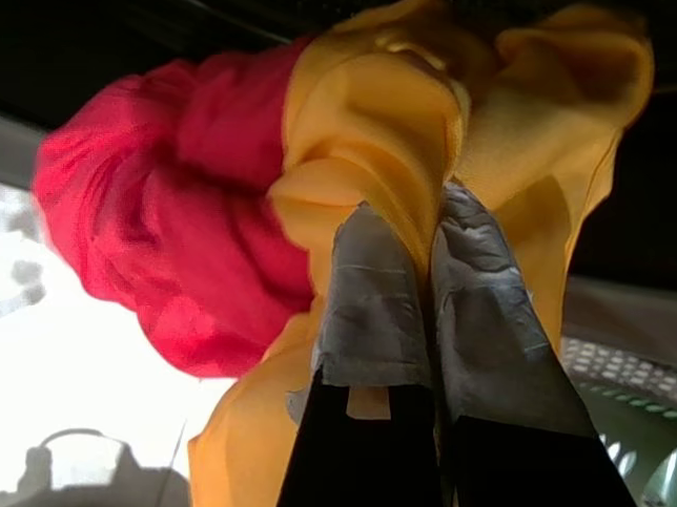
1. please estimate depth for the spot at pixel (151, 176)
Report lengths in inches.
9 inches
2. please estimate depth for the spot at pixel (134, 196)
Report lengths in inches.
9 inches
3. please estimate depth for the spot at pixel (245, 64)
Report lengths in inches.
10 inches
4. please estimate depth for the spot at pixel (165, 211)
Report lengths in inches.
9 inches
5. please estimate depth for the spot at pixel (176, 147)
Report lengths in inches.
10 inches
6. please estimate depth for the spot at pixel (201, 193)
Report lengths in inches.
9 inches
